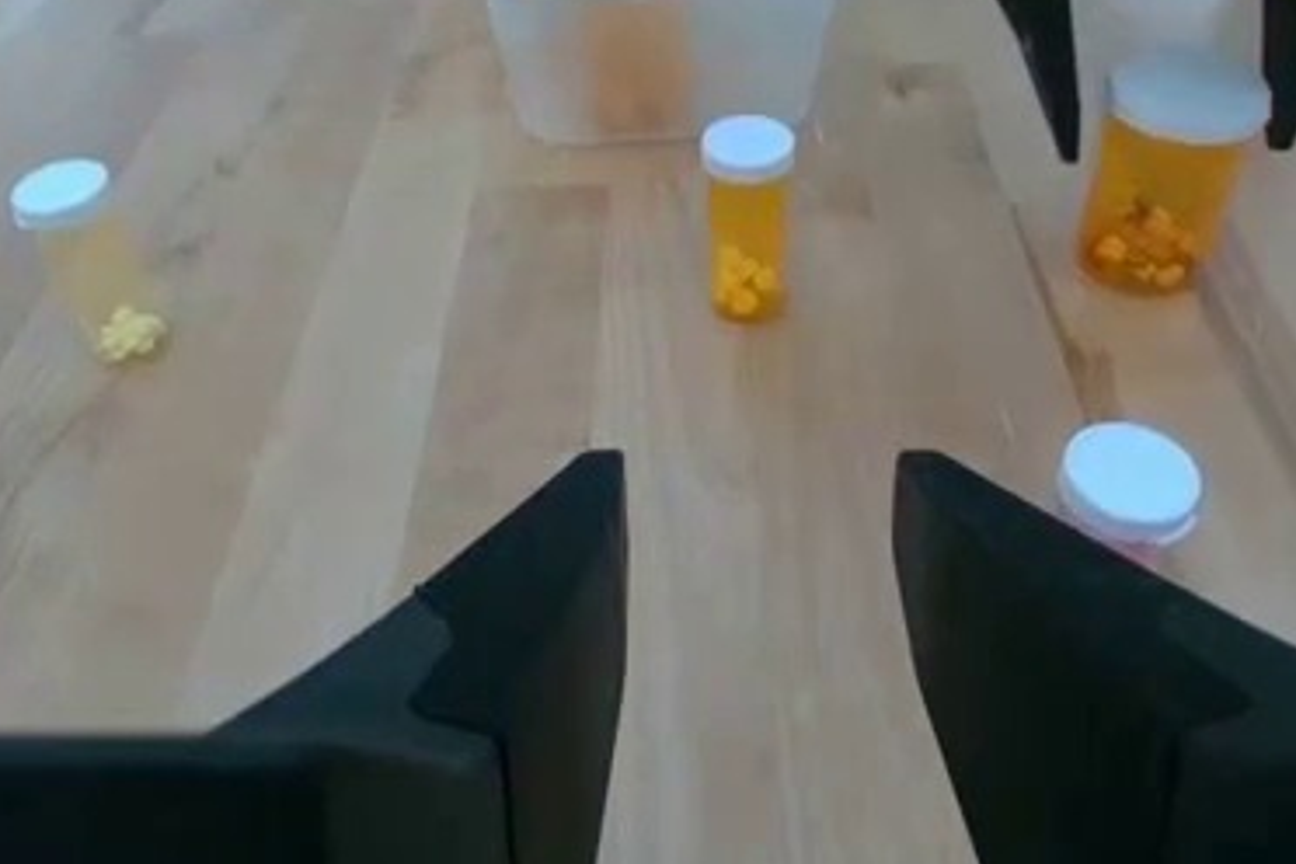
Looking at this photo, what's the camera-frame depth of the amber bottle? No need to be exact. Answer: Estimated at 328 mm.
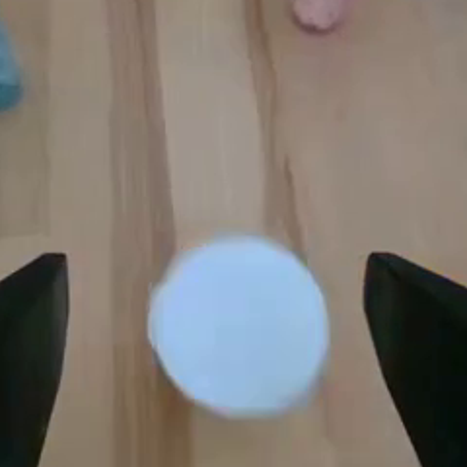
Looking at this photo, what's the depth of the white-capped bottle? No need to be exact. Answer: Estimated at 157 mm.
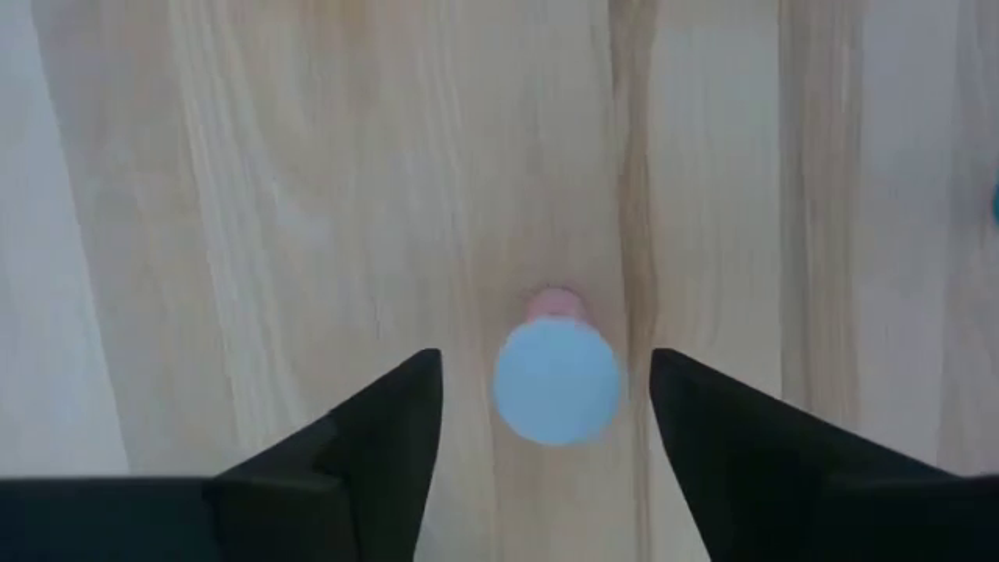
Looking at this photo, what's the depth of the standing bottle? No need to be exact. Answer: Estimated at 99 mm.
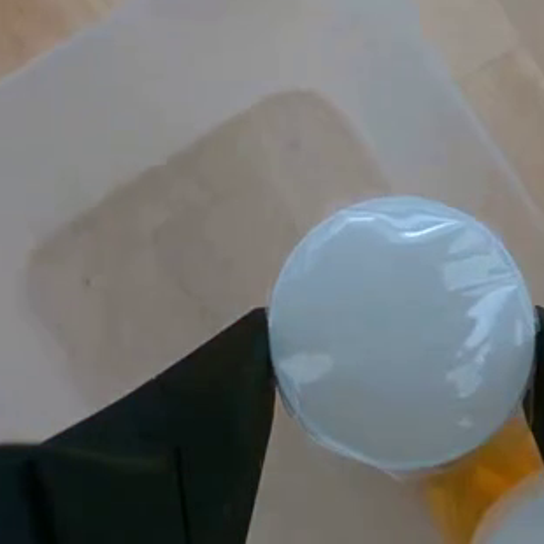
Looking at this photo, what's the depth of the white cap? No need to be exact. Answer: Estimated at 88 mm.
